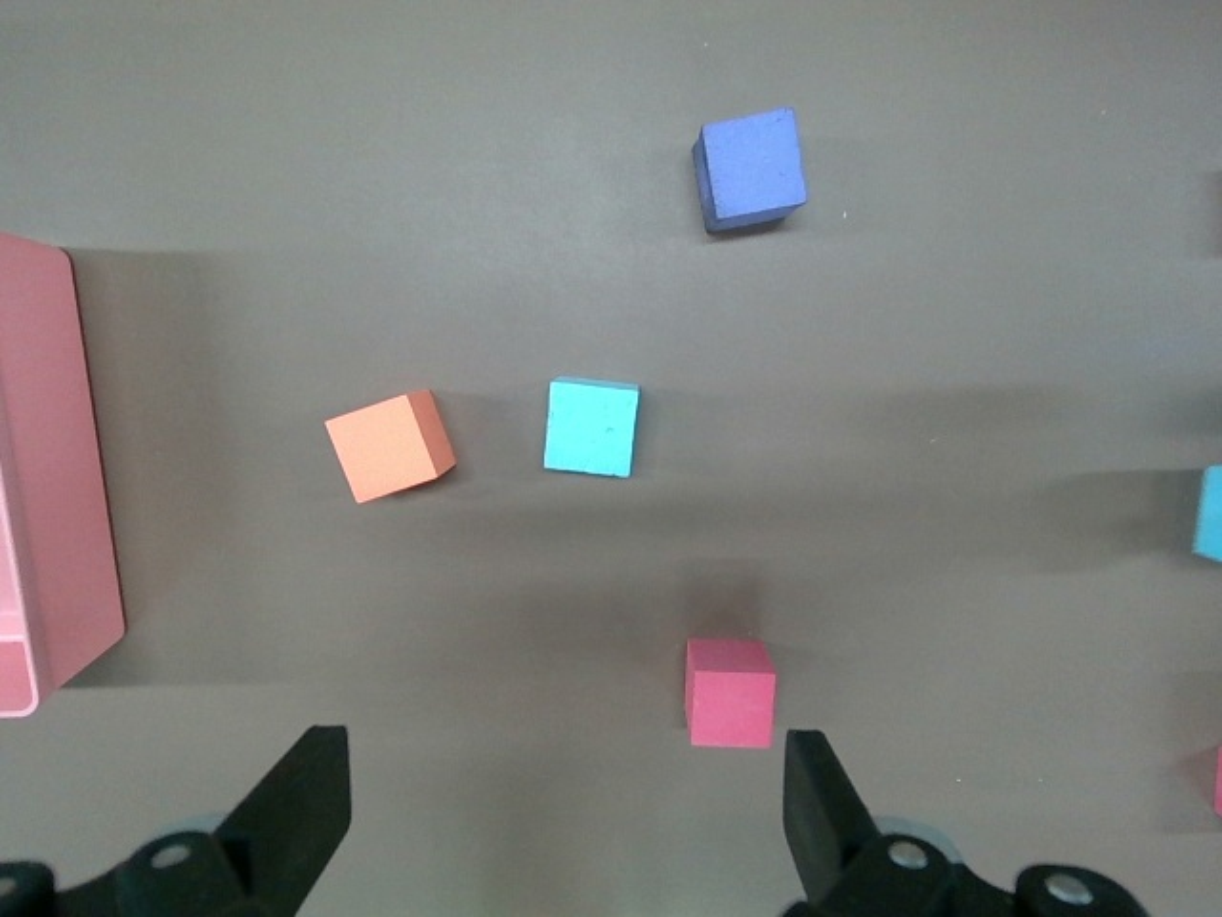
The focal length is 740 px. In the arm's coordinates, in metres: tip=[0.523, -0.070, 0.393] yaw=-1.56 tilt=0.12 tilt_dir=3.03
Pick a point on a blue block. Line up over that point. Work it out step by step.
Blue block: at (592, 415)
Where the gripper would land: (608, 456)
Gap right in the picture ≈ -0.009 m
Gap up in the picture ≈ 0.027 m
Picture right, in the arm's axes = (cos(yaw), sin(yaw)) = (cos(-1.56), sin(-1.56)) = (0.011, -1.000)
Picture up, in the arm's axes = (-sin(yaw), cos(yaw)) = (1.000, 0.011)
Move = gap right · picture right + gap up · picture up = -0.009 · (0.011, -1.000) + 0.027 · (1.000, 0.011) = (0.027, 0.009) m
Target = tip + move = (0.523, -0.070) + (0.027, 0.009) = (0.550, -0.061) m
Length of the move = √(0.027² + 0.009²) = 0.028 m
Lined up already (within 0.02 m)? 0.028 ≥ 0.02, so no
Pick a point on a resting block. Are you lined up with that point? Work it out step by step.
Resting block: at (392, 444)
Where the gripper would land: (608, 456)
Gap right in the picture ≈ -0.144 m
Gap up in the picture ≈ 0.012 m
Picture right, in the arm's axes = (cos(yaw), sin(yaw)) = (cos(-1.56), sin(-1.56)) = (0.011, -1.000)
Picture up, in the arm's axes = (-sin(yaw), cos(yaw)) = (1.000, 0.011)
Move = gap right · picture right + gap up · picture up = -0.144 · (0.011, -1.000) + 0.012 · (1.000, 0.011) = (0.010, 0.144) m
Target = tip + move = (0.523, -0.070) + (0.010, 0.144) = (0.533, 0.074) m
Length of the move = √(0.010² + 0.144²) = 0.144 m
Lined up (within 0.02 m)? 0.144 ≥ 0.02, so no
